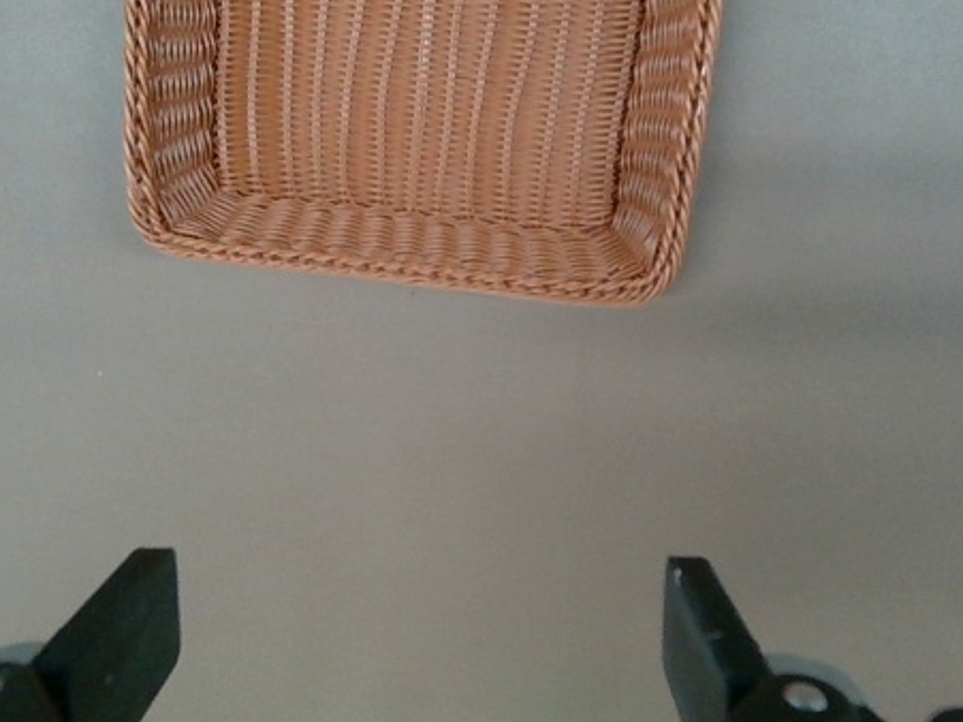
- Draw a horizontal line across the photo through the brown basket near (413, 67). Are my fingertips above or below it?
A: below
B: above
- A
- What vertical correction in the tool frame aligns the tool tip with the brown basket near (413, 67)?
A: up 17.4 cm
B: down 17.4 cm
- A
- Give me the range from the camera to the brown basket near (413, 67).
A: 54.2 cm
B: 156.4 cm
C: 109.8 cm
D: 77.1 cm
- A
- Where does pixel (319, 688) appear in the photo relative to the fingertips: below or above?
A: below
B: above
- A
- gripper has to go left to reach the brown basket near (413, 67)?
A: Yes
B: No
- A
